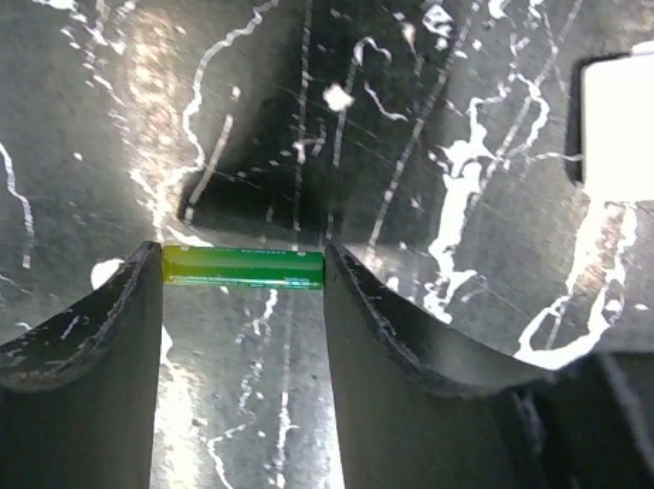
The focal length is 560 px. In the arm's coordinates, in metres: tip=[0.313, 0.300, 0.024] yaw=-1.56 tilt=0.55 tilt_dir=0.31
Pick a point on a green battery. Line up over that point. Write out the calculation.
Green battery: at (216, 267)
Where the gripper would land: (248, 261)
Error right in the image ≈ -0.007 m
Error up in the image ≈ 0.001 m
Image right, in the arm's axes = (cos(yaw), sin(yaw)) = (cos(-1.56), sin(-1.56)) = (0.011, -1.000)
Image up, in the arm's axes = (-sin(yaw), cos(yaw)) = (1.000, 0.011)
Move = error right × image right + error up × image up = -0.007 × (0.011, -1.000) + 0.001 × (1.000, 0.011) = (0.001, 0.007) m
New position = tip + move = (0.313, 0.300) + (0.001, 0.007) = (0.314, 0.307) m
Length of the move = √(0.001² + 0.007²) = 0.007 m
Already lined up (within 0.02 m)? 0.007 < 0.02, so yes
